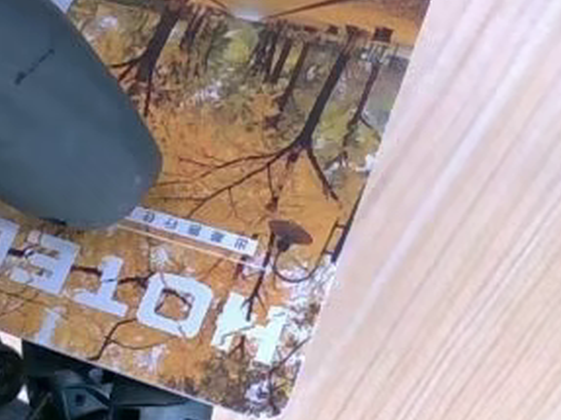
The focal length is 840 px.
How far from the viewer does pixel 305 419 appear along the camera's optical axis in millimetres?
279

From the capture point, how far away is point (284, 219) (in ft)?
0.427

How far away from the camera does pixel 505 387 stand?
0.985 ft

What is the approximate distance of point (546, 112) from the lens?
11.38 inches

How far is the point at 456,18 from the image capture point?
27.6 cm

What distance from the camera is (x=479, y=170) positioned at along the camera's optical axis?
286 millimetres

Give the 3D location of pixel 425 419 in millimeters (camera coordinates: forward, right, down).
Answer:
(293, 48, 72)

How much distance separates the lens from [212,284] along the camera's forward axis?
127 millimetres

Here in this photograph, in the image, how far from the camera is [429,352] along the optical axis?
29.0 centimetres

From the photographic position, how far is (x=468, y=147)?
28.3cm
